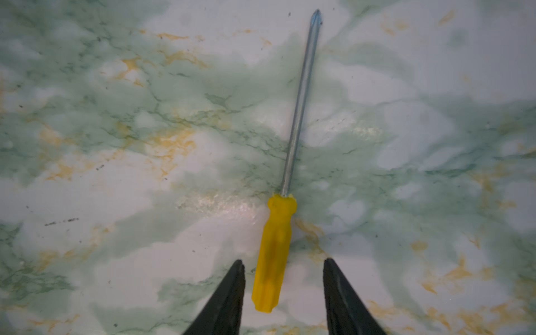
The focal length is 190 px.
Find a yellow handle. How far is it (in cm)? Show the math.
Position in the image: (270, 263)
Endpoints: (263, 311), (283, 197)
Size in pixels = sqrt((283 - 263)^2 + (311 - 197)^2) = 116 px
True size ≈ 6.8 cm
Depth = focal length * true size / size in pixels = 190 * 6.8 / 116 = 11.1 cm
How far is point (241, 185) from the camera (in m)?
0.12
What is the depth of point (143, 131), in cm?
11.9
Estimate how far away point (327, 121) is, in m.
0.11
